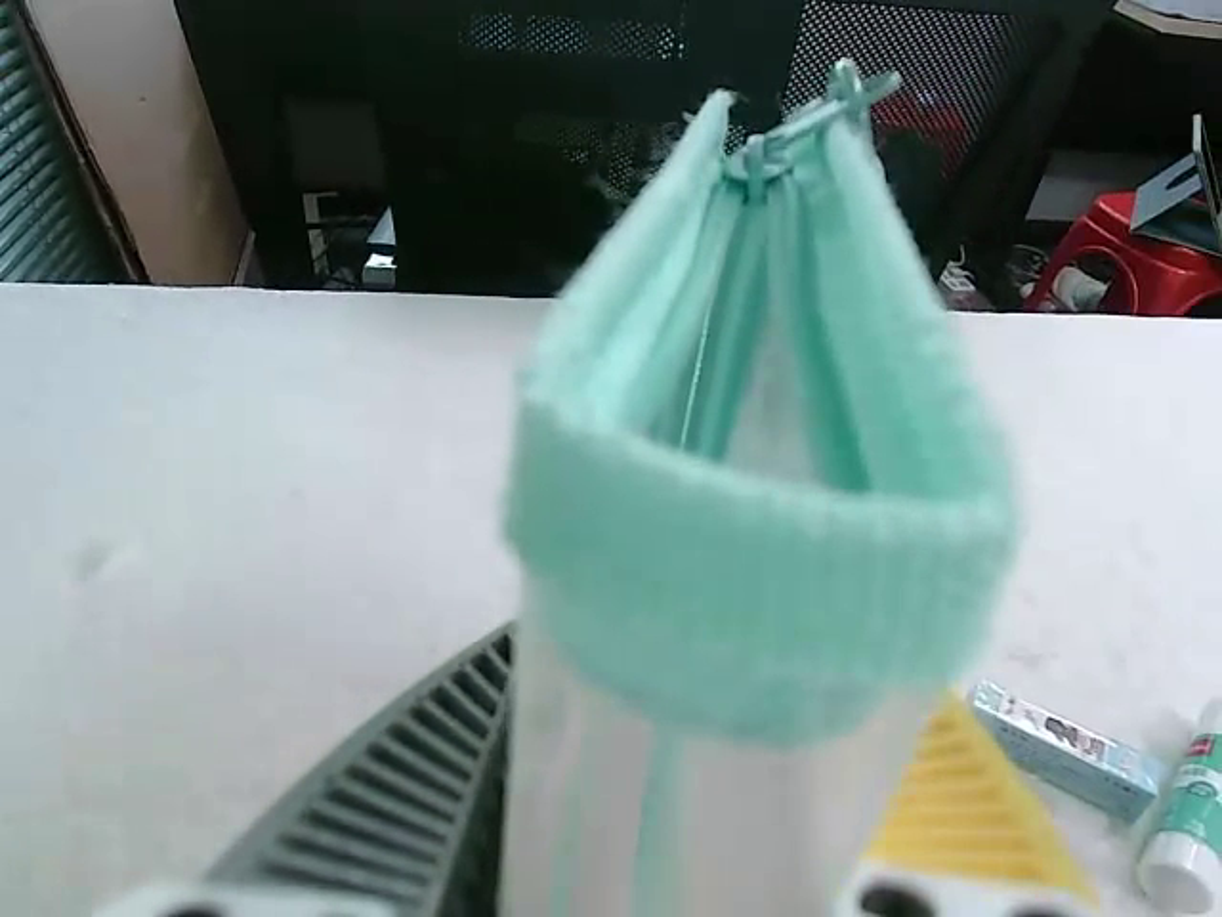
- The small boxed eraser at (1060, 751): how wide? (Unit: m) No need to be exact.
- about 0.02 m
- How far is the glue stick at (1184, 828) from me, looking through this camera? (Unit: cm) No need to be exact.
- about 25 cm
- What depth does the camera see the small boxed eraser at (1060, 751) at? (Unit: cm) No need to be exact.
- about 27 cm
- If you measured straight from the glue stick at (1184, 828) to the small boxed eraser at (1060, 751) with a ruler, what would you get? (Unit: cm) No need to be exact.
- about 4 cm
